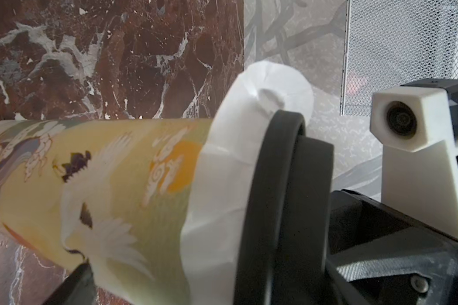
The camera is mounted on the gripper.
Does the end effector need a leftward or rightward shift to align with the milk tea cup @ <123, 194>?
Left!
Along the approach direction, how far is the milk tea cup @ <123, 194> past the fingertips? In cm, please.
1.4 cm ahead.
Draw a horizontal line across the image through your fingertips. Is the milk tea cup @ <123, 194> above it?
Yes.
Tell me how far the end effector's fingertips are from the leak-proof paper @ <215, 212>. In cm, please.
2.9 cm, roughly.
